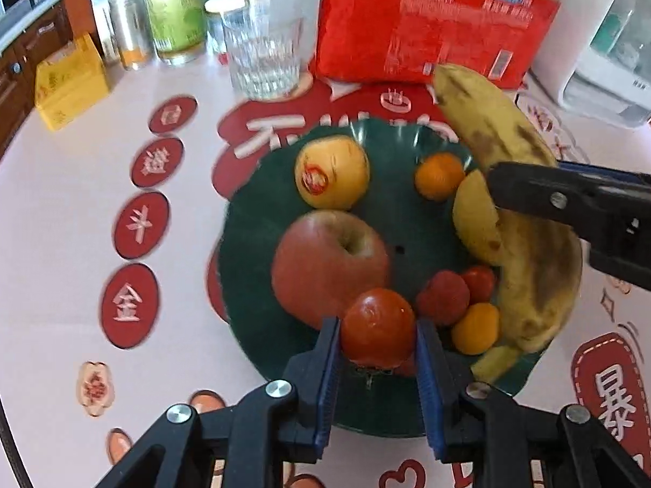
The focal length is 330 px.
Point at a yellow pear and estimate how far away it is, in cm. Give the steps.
Location: (474, 221)
Edges: (464, 179), (489, 264)
Size in pixels = √((489 - 464)² + (264 - 179)²) = 89 px
Physical size ≈ 6.1 cm
Distance from the camera = focal length × physical size / size in pixels = 330 × 6.1 / 89 = 22.6 cm
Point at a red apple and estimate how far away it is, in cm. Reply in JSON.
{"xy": [329, 270], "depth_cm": 16.1}
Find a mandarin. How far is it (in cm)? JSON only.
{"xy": [440, 176], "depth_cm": 23.5}
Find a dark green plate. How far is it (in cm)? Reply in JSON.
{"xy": [407, 224], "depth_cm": 24.4}
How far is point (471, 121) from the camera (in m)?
0.14
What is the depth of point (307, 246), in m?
0.16
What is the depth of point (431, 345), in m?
0.10
